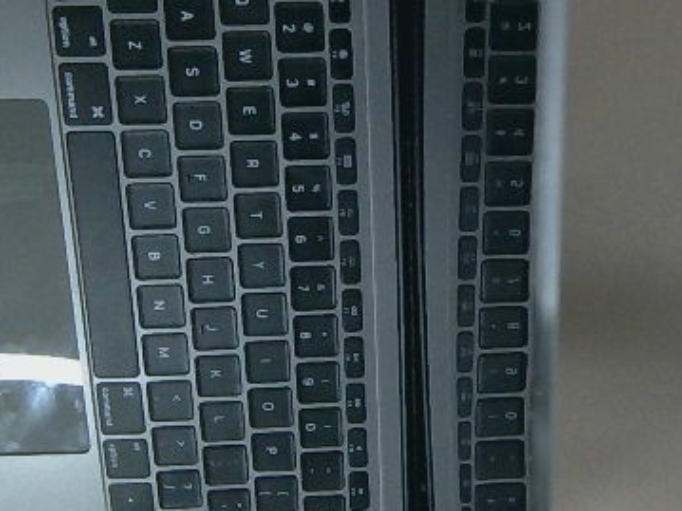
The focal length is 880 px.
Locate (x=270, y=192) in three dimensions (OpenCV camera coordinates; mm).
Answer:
(-25, -23, 322)

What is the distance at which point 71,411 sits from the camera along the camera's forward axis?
0.36 metres

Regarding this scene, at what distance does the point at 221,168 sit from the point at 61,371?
0.10 meters

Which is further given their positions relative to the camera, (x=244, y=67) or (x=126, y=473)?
(x=126, y=473)

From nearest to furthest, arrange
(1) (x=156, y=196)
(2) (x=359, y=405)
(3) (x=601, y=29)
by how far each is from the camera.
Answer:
(3) (x=601, y=29), (1) (x=156, y=196), (2) (x=359, y=405)

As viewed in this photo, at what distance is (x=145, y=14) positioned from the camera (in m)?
0.30

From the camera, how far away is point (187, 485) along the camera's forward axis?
36.3cm

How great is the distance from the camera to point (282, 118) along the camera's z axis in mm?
313

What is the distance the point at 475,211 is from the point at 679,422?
0.389 ft

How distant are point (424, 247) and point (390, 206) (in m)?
0.02

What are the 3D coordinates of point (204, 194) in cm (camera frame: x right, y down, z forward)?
(-4.9, -2.2, 32.4)

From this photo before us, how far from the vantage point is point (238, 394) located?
0.35 m

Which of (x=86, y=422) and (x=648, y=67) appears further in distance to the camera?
(x=86, y=422)

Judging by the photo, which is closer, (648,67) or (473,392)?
(648,67)

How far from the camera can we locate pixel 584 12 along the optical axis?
293 millimetres

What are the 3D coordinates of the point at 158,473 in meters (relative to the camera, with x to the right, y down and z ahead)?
(-0.071, 0.085, 0.362)

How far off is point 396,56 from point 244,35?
53mm

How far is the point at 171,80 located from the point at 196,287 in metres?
0.08

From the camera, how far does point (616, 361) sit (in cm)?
33.5

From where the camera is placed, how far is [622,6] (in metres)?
0.29

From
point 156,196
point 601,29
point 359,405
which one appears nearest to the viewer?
point 601,29

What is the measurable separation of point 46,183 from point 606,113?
20.2cm

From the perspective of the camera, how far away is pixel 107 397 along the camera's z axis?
35.3 cm
